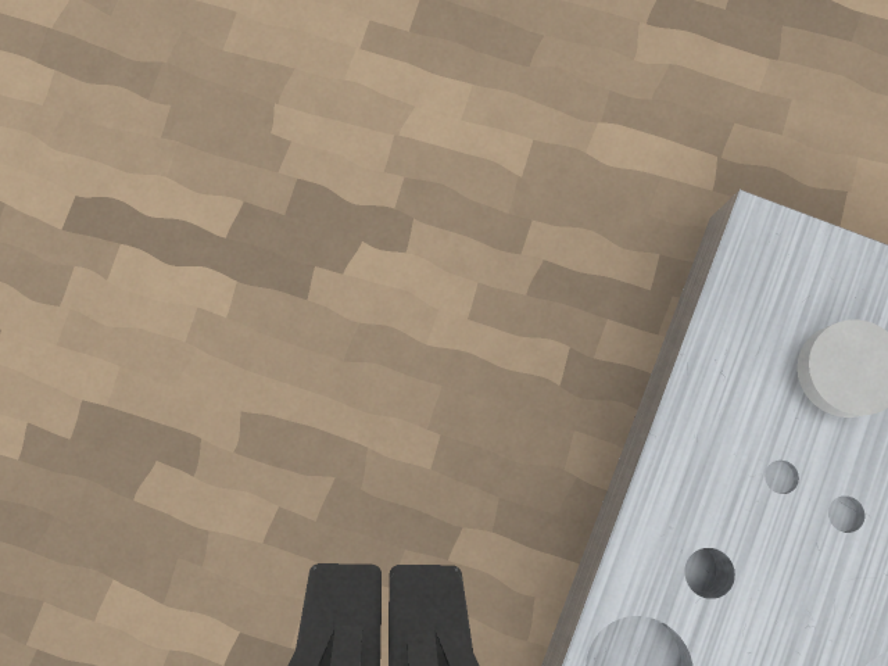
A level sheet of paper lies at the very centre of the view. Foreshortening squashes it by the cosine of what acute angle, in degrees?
10 deg
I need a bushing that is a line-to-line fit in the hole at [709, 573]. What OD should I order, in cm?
1.4 cm
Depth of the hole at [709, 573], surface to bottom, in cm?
1.6 cm
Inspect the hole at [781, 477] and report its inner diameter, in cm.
0.9 cm
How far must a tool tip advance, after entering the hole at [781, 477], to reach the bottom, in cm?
0.3 cm
